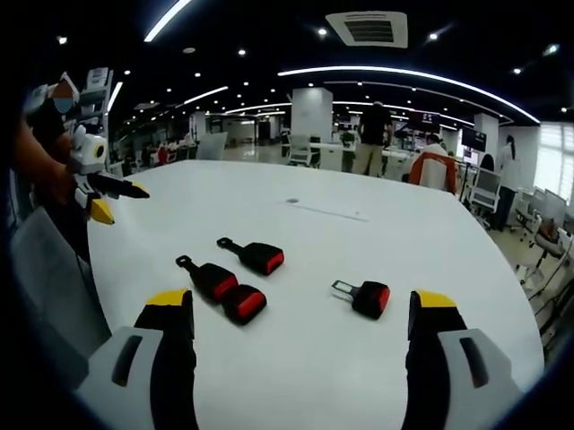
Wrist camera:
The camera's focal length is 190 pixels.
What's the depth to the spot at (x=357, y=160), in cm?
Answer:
Roughly 266.4 centimetres from the viewpoint.
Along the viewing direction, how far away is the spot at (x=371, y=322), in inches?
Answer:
Somewhere near 8.4 inches.
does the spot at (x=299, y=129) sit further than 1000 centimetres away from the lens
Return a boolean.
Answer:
false
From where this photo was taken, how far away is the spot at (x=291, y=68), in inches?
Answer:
144.4 inches or so.
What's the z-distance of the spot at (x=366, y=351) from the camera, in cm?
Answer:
Roughly 17.0 centimetres.
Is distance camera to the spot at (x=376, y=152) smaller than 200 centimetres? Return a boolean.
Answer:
false
